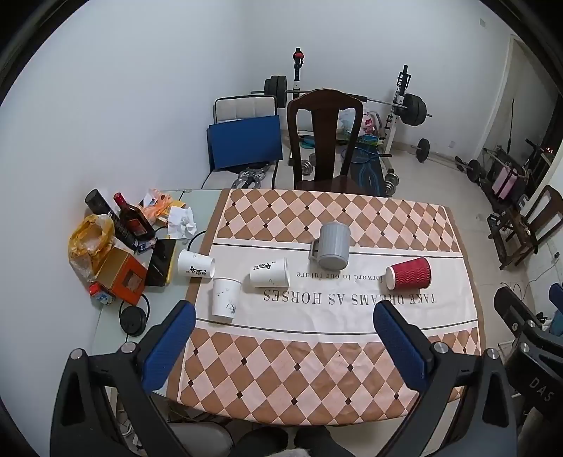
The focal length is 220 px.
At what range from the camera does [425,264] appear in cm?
48.2

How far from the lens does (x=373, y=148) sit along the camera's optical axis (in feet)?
6.335

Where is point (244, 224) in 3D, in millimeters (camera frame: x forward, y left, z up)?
(685, 125, 45)

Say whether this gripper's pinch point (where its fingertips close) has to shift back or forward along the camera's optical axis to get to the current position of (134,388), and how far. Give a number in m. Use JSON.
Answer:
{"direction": "back", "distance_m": 0.082}

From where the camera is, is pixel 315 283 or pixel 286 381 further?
pixel 315 283

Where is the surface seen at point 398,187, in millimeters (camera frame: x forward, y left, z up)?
(1902, -1155, 512)

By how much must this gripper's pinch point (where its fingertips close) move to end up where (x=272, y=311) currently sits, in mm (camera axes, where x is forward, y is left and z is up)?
(393, 26, -150)

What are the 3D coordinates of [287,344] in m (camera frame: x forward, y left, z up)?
(0.474, -0.011, -0.253)

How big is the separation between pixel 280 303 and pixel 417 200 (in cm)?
191.6

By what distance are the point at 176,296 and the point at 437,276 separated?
2.607 ft

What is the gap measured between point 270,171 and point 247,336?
107.9 centimetres

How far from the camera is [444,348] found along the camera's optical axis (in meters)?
0.066

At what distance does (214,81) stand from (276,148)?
2.116 feet

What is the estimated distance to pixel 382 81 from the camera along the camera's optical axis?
1.661 meters

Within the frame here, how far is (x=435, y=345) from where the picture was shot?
0.070 m

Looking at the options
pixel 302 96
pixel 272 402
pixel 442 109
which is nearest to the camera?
pixel 272 402

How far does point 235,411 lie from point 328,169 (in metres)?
1.267

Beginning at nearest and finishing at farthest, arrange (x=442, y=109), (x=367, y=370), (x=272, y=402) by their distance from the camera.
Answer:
(x=272, y=402) → (x=367, y=370) → (x=442, y=109)

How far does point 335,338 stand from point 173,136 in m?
1.029

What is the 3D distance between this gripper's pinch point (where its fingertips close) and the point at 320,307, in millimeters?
430

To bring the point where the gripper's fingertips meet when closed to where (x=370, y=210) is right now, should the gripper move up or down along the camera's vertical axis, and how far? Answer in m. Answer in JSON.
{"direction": "up", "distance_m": 0.135}

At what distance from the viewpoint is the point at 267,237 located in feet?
2.140

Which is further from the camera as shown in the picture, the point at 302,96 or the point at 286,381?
the point at 302,96

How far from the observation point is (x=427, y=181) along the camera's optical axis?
1.987 metres

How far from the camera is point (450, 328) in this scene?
450 millimetres

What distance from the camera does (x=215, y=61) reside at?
1.006 metres

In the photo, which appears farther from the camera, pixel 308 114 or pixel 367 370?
pixel 308 114
